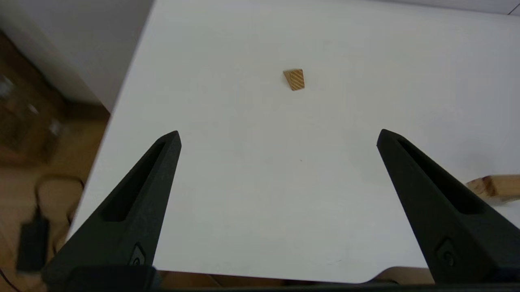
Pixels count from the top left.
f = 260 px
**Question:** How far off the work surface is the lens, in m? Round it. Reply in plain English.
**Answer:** The camera is at 0.38 meters.

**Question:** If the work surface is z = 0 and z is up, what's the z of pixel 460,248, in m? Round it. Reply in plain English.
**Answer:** Its height is 0.31 meters.

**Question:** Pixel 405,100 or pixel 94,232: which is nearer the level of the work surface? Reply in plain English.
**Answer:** It's pixel 405,100.

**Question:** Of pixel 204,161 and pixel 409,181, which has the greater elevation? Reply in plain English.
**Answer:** It's pixel 409,181.

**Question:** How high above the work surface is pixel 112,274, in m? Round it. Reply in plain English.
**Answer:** Its height is 0.31 meters.

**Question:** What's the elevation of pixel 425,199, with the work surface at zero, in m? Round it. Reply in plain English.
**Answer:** It's 0.30 meters up.

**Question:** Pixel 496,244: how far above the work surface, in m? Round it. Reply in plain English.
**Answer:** Its height is 0.31 meters.

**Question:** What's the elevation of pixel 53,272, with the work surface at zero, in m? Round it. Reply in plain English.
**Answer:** Its height is 0.31 meters.

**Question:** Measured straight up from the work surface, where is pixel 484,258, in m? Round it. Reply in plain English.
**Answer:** It's 0.31 meters up.

